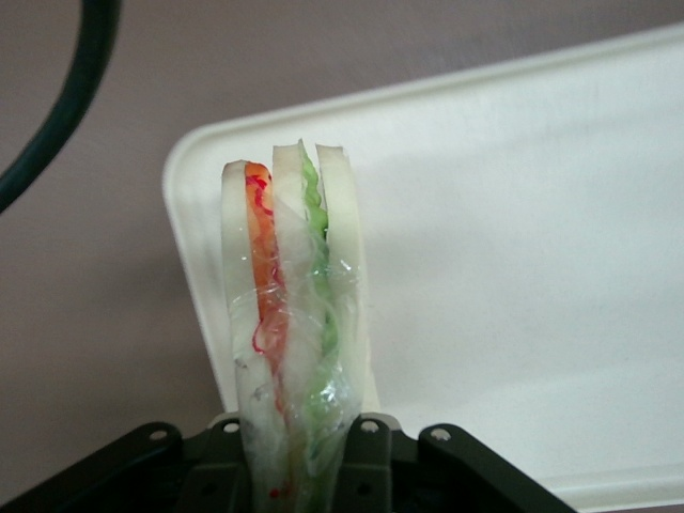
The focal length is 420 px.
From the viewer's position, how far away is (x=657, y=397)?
0.25 m

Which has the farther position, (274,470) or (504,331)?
(504,331)

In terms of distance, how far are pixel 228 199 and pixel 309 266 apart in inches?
1.61

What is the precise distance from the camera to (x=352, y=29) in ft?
0.69

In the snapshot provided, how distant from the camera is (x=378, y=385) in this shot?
0.829 ft

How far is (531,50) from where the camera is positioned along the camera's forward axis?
0.21 meters

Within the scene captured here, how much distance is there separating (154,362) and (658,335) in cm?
30.4

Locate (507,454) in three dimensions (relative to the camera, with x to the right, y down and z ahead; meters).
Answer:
(0.102, 0.122, 0.260)

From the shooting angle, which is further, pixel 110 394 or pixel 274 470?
pixel 110 394

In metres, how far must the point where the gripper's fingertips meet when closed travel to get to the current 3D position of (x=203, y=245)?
0.12

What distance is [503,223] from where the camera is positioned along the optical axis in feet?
0.75

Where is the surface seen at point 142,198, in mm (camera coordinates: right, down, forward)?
(-117, -37, 238)

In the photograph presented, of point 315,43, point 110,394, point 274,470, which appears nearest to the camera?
point 274,470

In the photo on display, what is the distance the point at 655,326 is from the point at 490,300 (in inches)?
3.79

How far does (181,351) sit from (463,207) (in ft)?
0.63

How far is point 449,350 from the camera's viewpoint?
0.806 ft

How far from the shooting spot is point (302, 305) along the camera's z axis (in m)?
0.12

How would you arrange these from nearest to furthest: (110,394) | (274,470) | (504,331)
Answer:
(274,470), (504,331), (110,394)

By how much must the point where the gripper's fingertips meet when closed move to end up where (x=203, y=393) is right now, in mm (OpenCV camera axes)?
(-78, 32, 101)

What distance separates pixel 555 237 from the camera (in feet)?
0.75

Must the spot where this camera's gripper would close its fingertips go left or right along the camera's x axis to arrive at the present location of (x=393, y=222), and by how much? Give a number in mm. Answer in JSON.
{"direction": "right", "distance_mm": 39}

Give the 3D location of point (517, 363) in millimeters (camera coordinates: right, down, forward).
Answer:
(103, 61, 246)

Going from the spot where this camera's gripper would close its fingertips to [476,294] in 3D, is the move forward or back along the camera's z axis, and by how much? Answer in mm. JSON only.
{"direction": "forward", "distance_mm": 74}

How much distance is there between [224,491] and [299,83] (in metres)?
0.19

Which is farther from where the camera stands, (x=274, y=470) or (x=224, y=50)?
(x=224, y=50)

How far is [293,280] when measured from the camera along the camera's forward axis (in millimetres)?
127

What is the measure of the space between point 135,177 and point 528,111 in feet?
0.72
